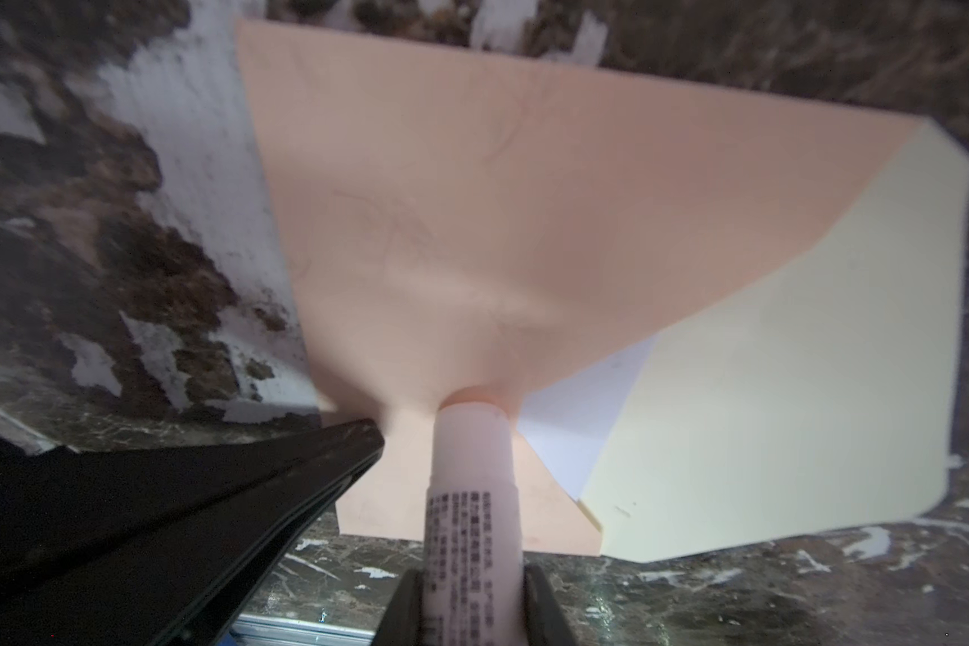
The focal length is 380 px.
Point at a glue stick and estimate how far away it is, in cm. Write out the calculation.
Position in the image: (471, 466)
Edge pixels: (424, 533), (521, 533)
Span in the image = 521 - 424 = 97 px
Actual span ~ 2.3 cm
Depth = focal length * actual span / span in the image = 380 * 2.3 / 97 = 9.0 cm
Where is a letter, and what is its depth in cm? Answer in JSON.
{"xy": [576, 430], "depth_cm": 11.6}
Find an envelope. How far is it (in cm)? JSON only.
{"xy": [489, 203], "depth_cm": 7.5}
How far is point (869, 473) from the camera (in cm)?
12.0
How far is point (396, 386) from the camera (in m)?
0.109
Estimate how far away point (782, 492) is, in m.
0.129
